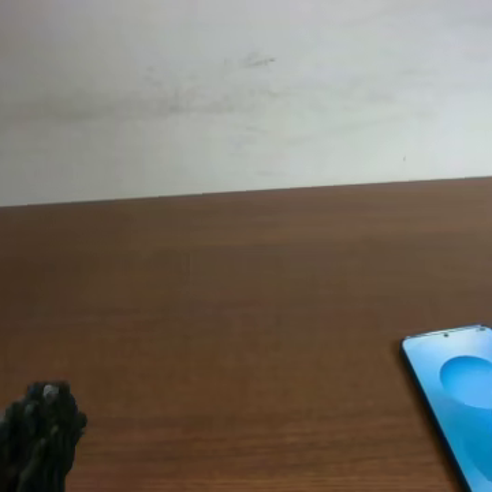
Prompt: Relative to the gripper, is the phone at column 458, row 357 on the left?
Response: No

Prompt: Would the gripper still be short of the phone at column 458, row 357 after advancing 8 cm in the direction it points?
Response: Yes

